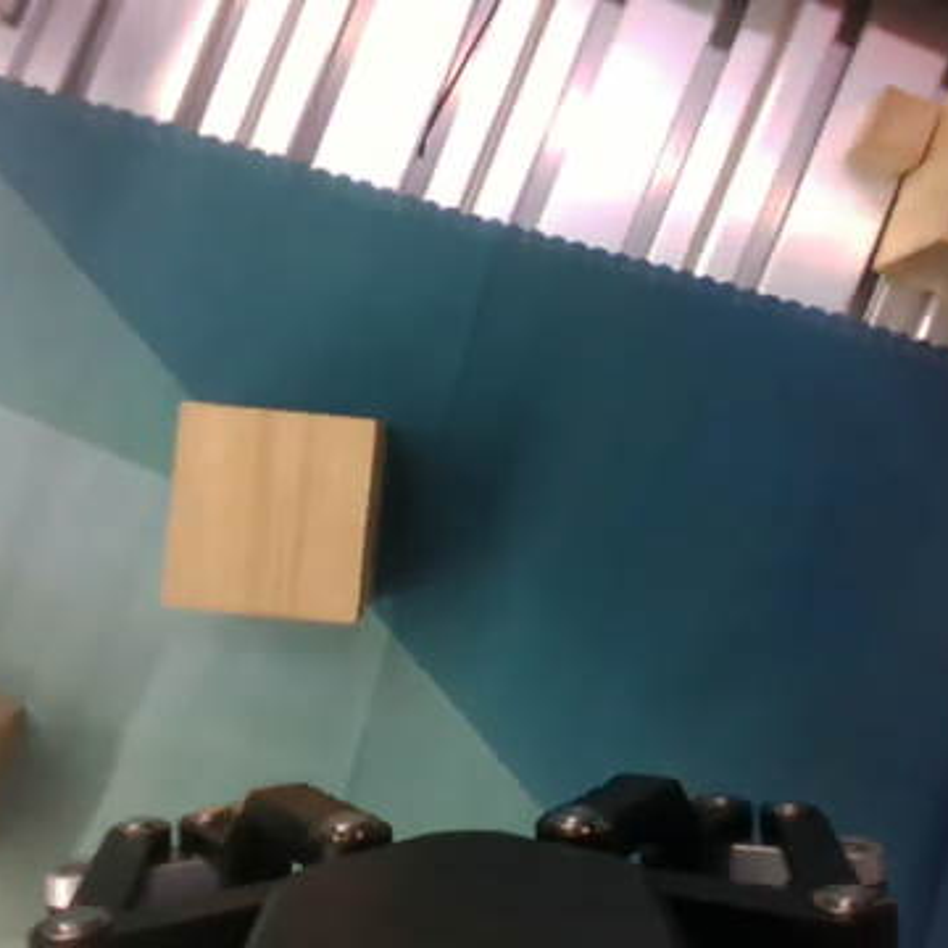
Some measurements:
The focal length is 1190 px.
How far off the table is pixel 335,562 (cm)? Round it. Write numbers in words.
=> Six centimetres
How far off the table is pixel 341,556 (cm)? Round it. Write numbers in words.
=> Six centimetres
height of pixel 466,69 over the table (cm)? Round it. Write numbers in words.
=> Zero centimetres
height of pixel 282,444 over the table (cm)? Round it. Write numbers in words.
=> Six centimetres
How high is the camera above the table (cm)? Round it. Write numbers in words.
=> Forty centimetres
